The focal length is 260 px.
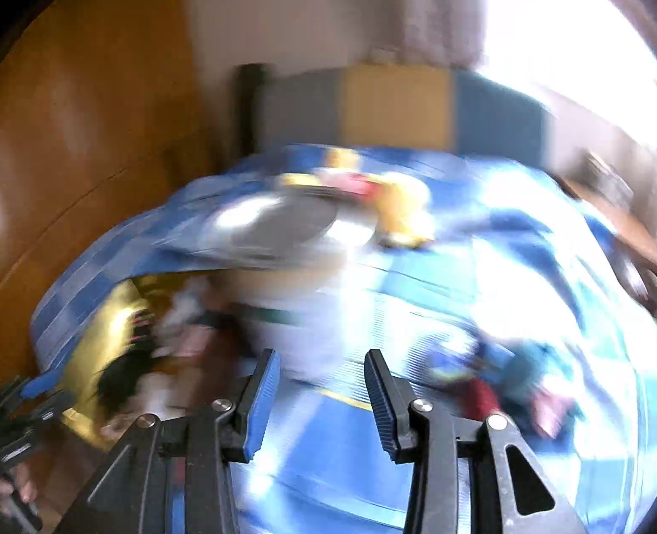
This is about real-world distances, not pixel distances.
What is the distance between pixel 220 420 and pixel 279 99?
1069 millimetres

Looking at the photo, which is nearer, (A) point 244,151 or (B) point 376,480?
(B) point 376,480

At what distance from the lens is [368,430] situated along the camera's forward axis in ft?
0.695

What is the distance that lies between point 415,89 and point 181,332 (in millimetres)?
905

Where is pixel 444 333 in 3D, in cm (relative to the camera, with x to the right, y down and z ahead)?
(14.3, 8.0, 28.9)

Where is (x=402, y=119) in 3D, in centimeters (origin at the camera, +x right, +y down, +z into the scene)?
(24.3, -49.1, 73.4)

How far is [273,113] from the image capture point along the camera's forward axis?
88.7cm

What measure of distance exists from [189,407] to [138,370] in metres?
0.137

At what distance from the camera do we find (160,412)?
0.189 m

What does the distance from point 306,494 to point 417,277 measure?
0.312 meters

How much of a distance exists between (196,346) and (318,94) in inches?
35.68

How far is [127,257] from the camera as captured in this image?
0.519 m

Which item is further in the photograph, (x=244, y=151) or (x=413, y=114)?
(x=244, y=151)

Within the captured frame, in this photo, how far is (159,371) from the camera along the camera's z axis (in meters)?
0.257

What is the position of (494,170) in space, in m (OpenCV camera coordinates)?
(0.440, -0.265, 0.553)

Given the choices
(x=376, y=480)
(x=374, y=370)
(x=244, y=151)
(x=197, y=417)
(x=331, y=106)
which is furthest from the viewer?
(x=244, y=151)

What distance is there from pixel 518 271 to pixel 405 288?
0.217m

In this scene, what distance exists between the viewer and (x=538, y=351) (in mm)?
186

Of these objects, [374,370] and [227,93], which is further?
[227,93]

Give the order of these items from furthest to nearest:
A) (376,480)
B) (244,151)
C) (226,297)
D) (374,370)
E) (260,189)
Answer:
(244,151), (260,189), (226,297), (376,480), (374,370)

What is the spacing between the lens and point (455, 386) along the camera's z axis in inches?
9.36

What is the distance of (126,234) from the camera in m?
0.634

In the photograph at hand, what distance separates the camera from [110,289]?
1.409ft
